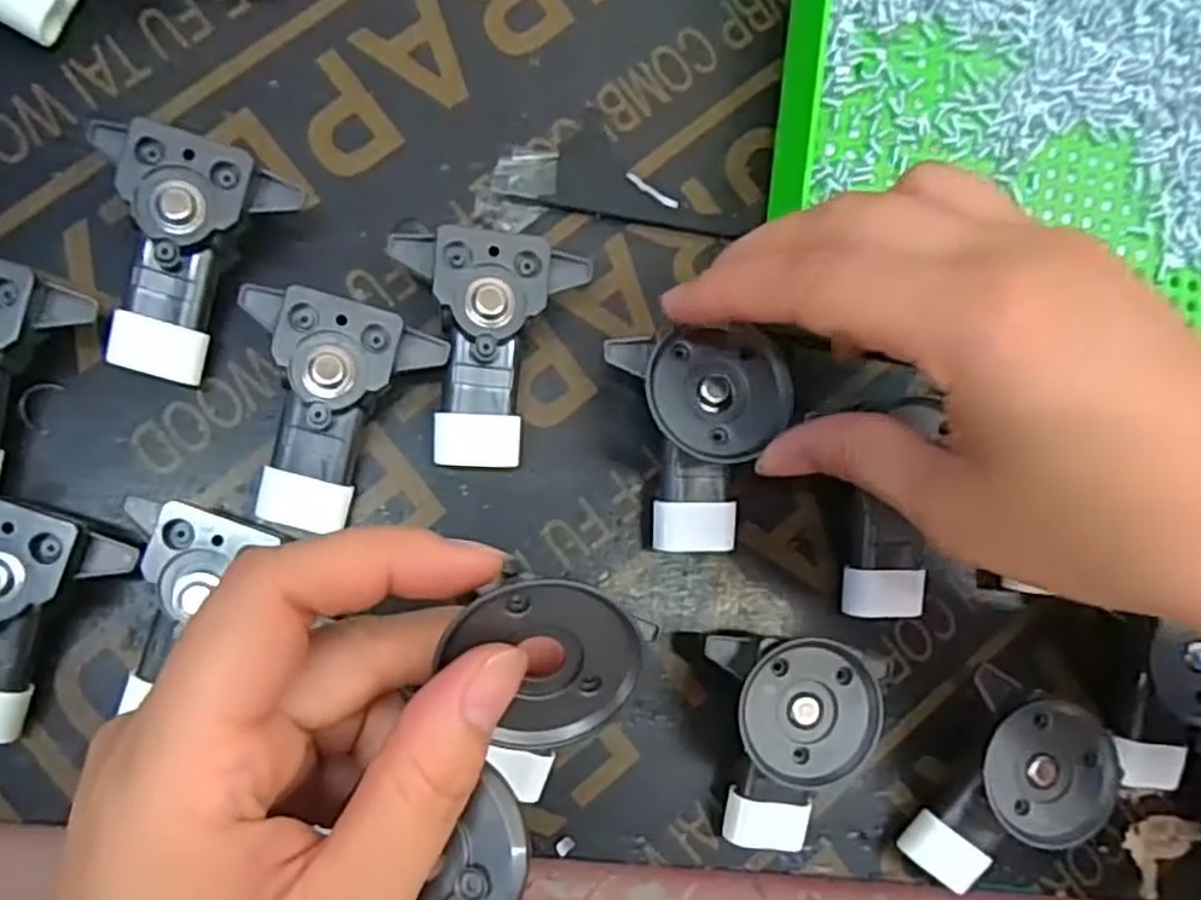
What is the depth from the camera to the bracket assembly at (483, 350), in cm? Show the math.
Edges: (489, 230), (489, 469)
Real span across the line of sight ≈ 7.2 cm
Span in the image = 469 - 230 = 239 px
Focal length ≈ 800 px
Distance = focal length * real span / span in the image = 800 * 7.2 / 239 = 24.1 cm
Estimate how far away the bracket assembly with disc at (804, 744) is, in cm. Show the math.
Edges: (793, 638), (793, 853)
Real span across the line of sight ≈ 6.6 cm
Span in the image = 853 - 638 = 215 px
Distance = focal length * real span / span in the image = 800 * 6.6 / 215 = 24.6 cm
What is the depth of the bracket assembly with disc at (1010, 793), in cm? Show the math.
Edges: (1099, 721), (947, 890)
Real span across the line of sight ≈ 7.2 cm
Span in the image = sqrt((1099 - 947)^2 + (890 - 721)^2) = 227 px
Distance = focal length * real span / span in the image = 800 * 7.2 / 227 = 25.4 cm
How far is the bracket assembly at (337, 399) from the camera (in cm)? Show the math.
Edges: (307, 287), (307, 534)
Real span across the line of sight ≈ 7.2 cm
Span in the image = 534 - 287 = 247 px
Distance = focal length * real span / span in the image = 800 * 7.2 / 247 = 23.3 cm
